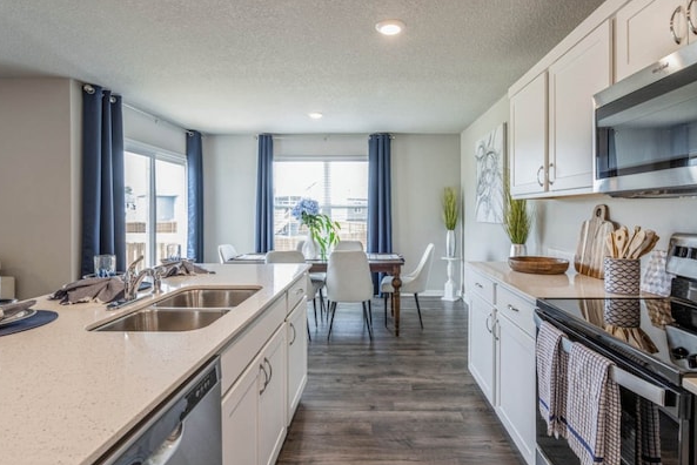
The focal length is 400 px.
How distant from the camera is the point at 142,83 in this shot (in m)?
3.64

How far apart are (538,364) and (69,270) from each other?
12.4ft

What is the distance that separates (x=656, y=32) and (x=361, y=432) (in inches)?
89.7

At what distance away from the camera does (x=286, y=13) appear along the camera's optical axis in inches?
91.1

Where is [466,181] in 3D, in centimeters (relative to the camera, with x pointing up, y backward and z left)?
(71, -551, -164)

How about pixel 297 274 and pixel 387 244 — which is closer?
pixel 297 274

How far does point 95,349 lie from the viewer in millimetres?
1109

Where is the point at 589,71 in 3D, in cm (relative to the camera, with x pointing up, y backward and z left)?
(74, -181, -111)

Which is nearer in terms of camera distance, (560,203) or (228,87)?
(560,203)

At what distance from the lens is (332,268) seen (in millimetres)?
3887

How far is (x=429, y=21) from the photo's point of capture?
2368 mm

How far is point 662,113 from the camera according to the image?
1.34 metres

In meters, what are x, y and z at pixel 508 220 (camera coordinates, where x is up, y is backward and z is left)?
(0.11, -3.47, -1.40)

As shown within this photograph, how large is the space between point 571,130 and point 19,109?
4.29m

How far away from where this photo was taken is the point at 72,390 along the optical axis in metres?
0.85

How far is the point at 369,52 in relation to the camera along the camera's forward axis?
2846mm

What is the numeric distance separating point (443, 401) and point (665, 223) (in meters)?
1.63

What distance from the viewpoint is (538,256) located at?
2876 mm

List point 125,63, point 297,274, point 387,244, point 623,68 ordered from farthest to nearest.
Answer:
point 387,244 > point 125,63 > point 297,274 > point 623,68

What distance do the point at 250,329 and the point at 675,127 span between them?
161cm

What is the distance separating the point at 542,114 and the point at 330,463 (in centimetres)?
218

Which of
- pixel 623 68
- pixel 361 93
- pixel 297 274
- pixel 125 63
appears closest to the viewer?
pixel 623 68

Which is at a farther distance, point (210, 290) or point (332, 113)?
point (332, 113)
